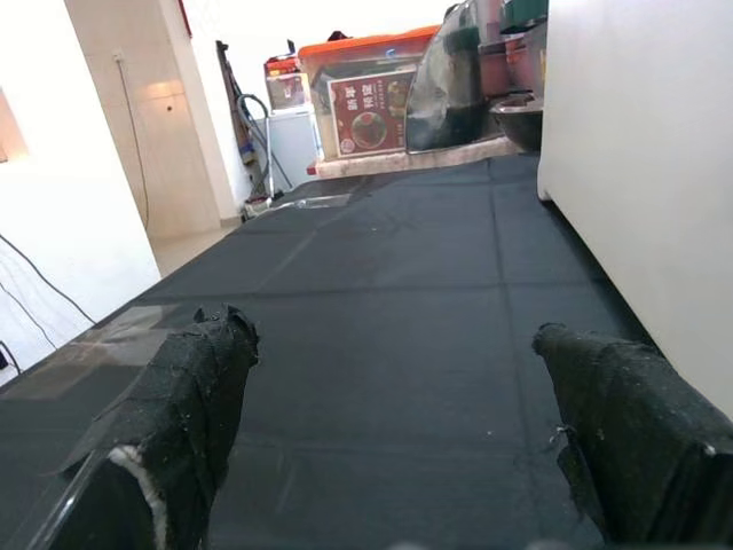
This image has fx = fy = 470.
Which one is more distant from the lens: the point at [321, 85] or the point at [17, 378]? the point at [321, 85]
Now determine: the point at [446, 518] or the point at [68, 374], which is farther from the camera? the point at [68, 374]
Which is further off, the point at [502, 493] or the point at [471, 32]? the point at [471, 32]
